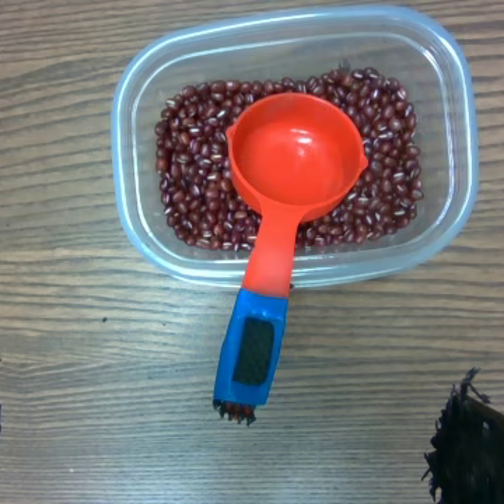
In the wrist camera, up or down from the end effector centerline, how far is the scoop near (296,140)?
1) 2.5 centimetres up
2) 2.5 centimetres down
Answer: 1)
Is the target, the scoop near (296,140), left or right of where the fingers are?
1) left
2) right
Answer: 2)
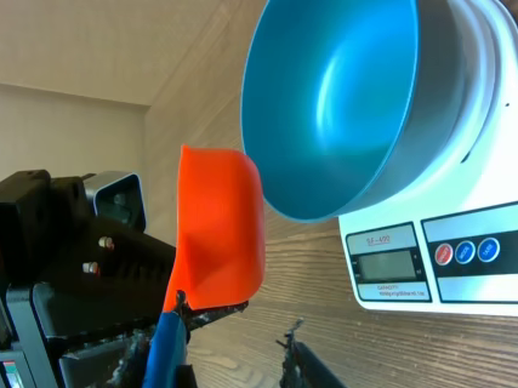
Is the target, the white scale near (456,247), left or right of where the fingers are?
1) right
2) left
Answer: 1)
